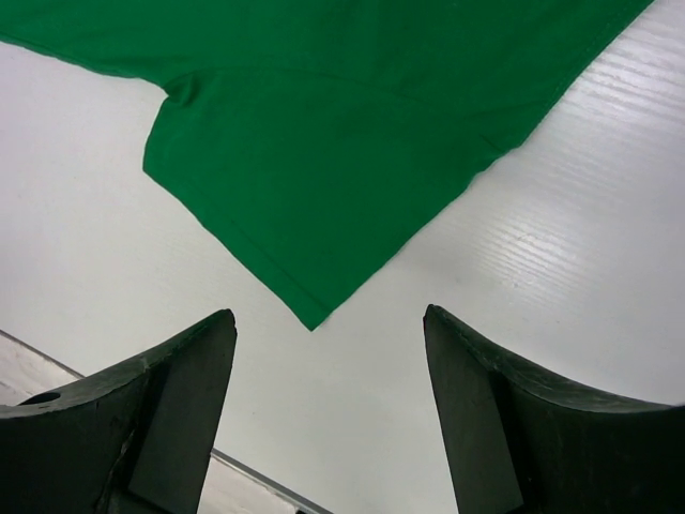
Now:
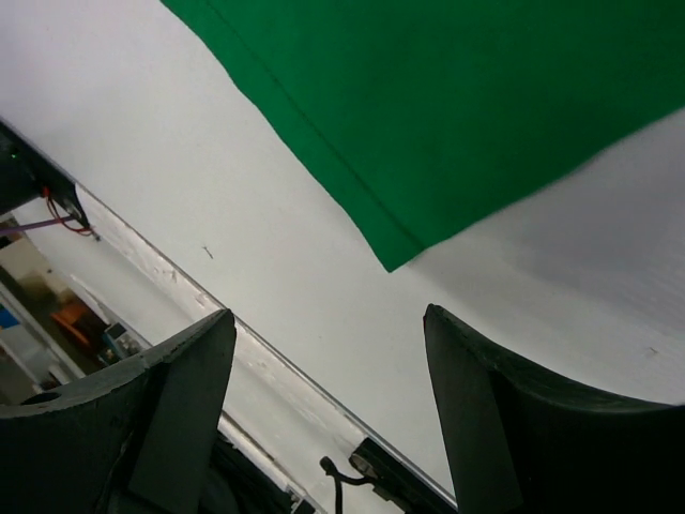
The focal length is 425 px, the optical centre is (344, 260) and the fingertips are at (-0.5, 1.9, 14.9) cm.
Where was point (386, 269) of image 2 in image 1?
[309, 329]
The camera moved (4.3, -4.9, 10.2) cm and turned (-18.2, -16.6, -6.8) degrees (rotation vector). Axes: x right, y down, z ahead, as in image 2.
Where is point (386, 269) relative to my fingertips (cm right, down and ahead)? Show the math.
Match in image 1: (309, 329)
Lens distortion: small
Corrected for the turn = (309, 329) rotated by (18.2, 16.6, 6.8) degrees = (434, 195)
Disparity in y = 195 − 269 = -74 px
Pixels from centre = 195 − 260 = -65 px
Depth = (focal length × move down − pixels from centre × move ahead) / disparity = (425 × (-4.9) − (-65) × 10.2) / (-74) = (-2082.5 − (-663)) / (-74) = -1419.5 / (-74) = 19.2 cm
Right of the camera = (x − centre x) × depth / focal length = (386 − 344) × 19.2 / 425 = 1.9 cm
Down from the camera = (y − centre y) × depth / focal length = (269 − 260) × 19.2 / 425 = 0.4 cm
Offset = (right, down, depth) − fingertips = (1.9, 0.4, 19.2) − (-0.5, 1.9, 14.9) = (2.4, -1.5, 4.3) cm
Would the fingertips close on that exact spot? no
